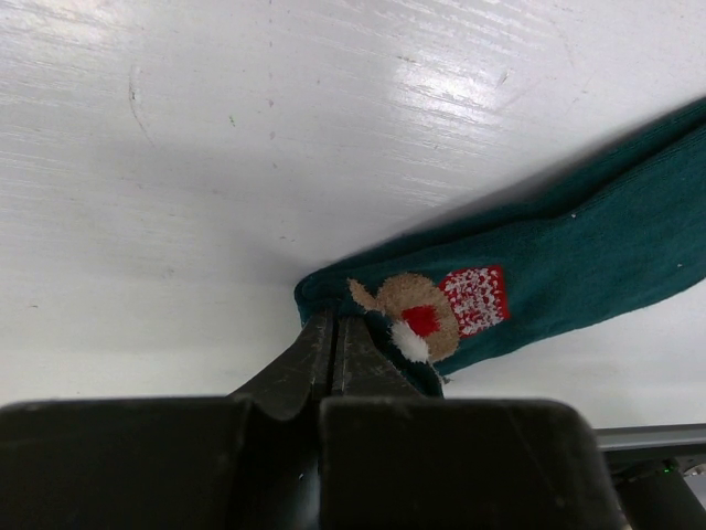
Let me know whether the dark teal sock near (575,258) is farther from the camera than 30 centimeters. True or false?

false

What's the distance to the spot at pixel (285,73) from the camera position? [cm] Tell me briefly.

Roughly 10.1 centimeters from the viewpoint.

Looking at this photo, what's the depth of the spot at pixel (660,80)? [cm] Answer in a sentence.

That's 12.0 centimeters.

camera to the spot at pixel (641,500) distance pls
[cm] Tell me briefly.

38.2 centimeters, roughly.

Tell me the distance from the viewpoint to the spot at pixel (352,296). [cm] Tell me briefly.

About 14.0 centimeters.

